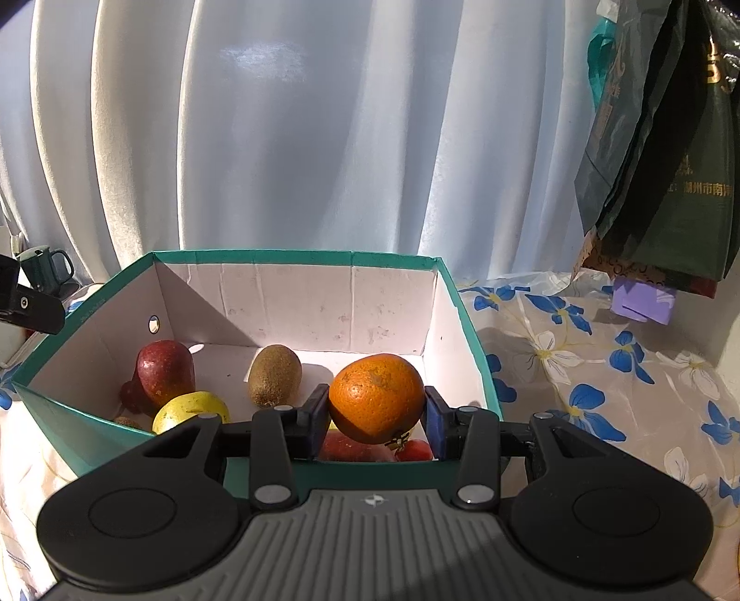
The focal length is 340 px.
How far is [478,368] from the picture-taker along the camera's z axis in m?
0.18

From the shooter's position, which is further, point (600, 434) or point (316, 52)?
point (316, 52)

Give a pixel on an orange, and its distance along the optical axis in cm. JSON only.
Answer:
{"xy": [376, 398], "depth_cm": 11.8}

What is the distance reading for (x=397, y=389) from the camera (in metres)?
0.12

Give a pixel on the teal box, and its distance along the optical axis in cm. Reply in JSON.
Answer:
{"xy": [296, 259], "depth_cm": 29.7}

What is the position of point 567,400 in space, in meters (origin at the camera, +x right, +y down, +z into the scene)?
(0.189, 0.087, 0.291)

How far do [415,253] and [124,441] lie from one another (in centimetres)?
44.3

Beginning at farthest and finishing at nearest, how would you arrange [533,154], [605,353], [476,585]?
[533,154] → [605,353] → [476,585]

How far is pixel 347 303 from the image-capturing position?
319 mm

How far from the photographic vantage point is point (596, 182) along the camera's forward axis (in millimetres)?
288

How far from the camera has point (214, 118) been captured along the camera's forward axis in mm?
340

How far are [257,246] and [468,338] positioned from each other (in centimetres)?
34.9

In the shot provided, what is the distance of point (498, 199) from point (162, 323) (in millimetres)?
450

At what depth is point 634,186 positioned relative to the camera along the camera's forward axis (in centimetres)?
24.0

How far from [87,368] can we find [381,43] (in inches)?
18.19

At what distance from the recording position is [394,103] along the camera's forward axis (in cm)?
37.4

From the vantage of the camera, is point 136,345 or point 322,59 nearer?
point 136,345

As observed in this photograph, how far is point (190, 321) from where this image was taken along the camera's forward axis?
0.33 m

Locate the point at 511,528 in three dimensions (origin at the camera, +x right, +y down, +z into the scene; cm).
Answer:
(2.3, 3.6, 4.6)
